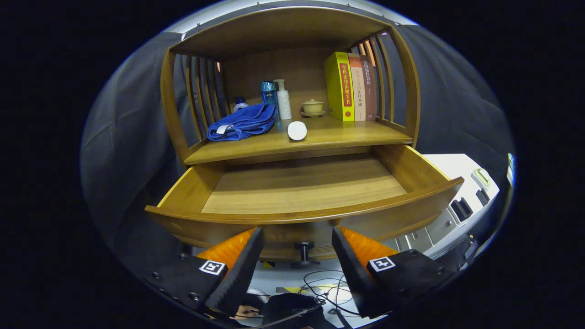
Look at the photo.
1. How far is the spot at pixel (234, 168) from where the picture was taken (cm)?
51.7 centimetres
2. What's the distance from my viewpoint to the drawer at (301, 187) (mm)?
388 millimetres
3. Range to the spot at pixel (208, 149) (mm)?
370 millimetres
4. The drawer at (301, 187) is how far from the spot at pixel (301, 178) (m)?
0.043 metres
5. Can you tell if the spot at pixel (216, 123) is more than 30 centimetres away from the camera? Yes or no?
yes
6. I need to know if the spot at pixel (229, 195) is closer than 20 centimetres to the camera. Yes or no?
no
